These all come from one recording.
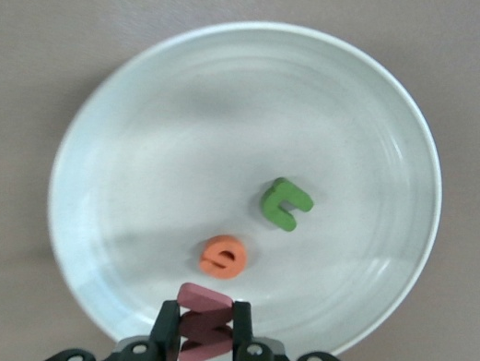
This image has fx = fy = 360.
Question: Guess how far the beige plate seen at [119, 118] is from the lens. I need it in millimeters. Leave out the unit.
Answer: 174

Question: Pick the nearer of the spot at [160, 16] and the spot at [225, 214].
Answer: spot at [160, 16]

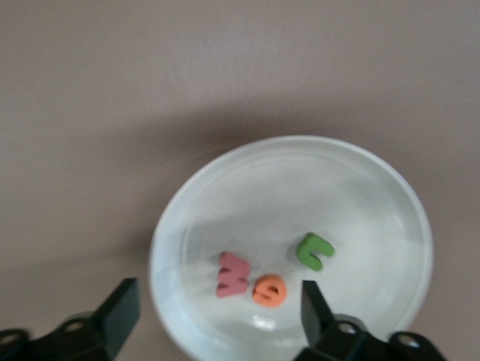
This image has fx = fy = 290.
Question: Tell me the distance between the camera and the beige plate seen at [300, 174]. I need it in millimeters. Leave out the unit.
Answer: 210

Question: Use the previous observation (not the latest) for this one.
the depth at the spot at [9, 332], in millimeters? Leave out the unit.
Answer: 221

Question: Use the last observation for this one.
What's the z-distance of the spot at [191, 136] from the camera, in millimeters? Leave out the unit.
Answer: 206

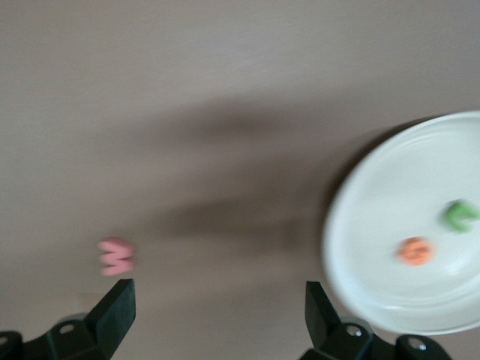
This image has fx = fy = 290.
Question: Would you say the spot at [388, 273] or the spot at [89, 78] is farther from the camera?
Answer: spot at [388, 273]

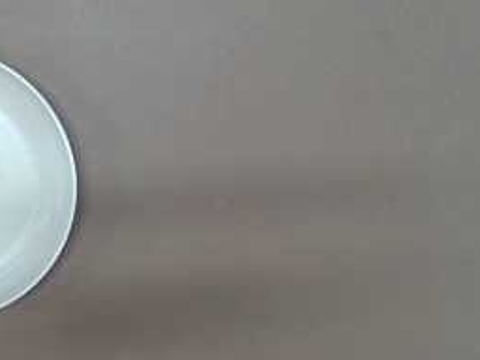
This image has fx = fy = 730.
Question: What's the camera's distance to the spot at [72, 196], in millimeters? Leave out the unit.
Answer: 503

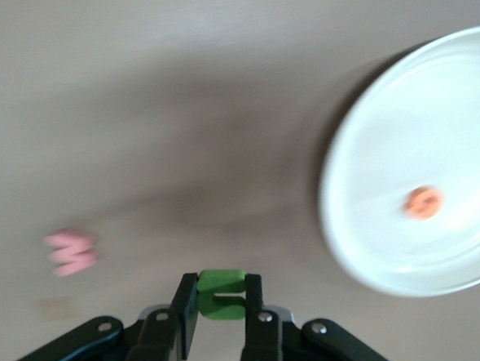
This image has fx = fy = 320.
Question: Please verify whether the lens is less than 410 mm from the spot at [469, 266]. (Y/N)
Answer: Y

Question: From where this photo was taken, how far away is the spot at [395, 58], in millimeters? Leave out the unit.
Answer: 207

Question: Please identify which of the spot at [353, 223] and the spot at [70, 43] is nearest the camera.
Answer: spot at [70, 43]

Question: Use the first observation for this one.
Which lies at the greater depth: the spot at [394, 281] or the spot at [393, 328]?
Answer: spot at [393, 328]

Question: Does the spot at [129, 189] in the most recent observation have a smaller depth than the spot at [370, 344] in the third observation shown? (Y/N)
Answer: N

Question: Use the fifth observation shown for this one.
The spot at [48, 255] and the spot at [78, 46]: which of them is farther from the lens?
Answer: spot at [48, 255]

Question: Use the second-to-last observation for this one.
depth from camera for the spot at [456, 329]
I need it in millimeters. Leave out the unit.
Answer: 586

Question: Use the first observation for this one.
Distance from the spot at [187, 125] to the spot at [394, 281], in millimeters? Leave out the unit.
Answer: 146

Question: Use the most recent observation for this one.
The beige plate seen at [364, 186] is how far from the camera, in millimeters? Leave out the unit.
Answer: 235

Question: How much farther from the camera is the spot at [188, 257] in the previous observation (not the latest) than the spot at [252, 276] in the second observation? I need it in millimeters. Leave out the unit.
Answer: 314

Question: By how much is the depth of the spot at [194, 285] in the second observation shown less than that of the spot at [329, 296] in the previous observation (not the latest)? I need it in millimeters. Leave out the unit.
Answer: 338

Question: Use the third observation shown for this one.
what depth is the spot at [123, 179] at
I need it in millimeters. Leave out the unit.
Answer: 249

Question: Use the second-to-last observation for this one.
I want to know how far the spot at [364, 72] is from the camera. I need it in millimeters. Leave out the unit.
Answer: 549

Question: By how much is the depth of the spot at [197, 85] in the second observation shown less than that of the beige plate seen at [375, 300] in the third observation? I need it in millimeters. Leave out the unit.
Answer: 69

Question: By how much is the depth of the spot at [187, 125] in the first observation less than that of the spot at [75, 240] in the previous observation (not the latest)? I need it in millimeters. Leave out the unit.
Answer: 346

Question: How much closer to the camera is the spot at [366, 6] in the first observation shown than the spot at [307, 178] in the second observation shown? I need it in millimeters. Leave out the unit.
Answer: 36

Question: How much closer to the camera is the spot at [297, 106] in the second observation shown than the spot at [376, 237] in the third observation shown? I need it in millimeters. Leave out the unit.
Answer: 56

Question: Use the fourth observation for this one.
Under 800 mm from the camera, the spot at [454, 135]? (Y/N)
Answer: Y

